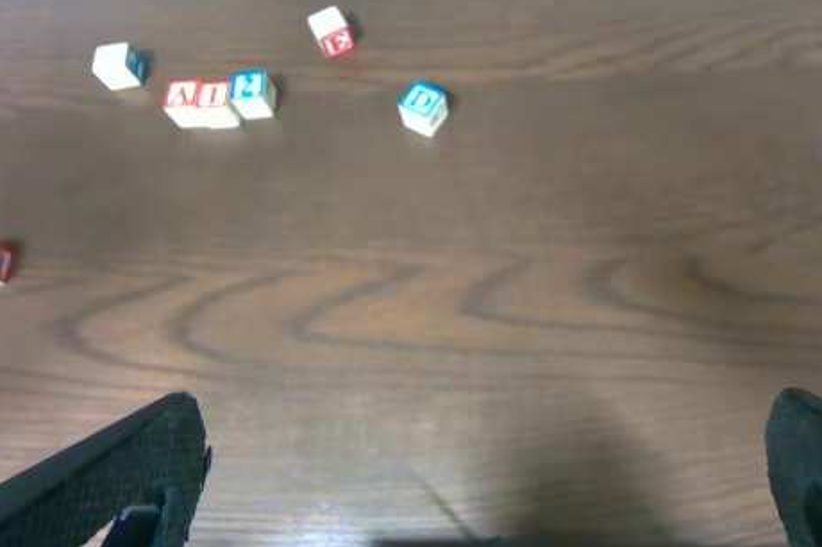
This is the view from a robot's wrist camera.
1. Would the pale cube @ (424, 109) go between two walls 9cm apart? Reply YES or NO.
YES
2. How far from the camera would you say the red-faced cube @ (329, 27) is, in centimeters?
53.9
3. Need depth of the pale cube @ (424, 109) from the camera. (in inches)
19.2
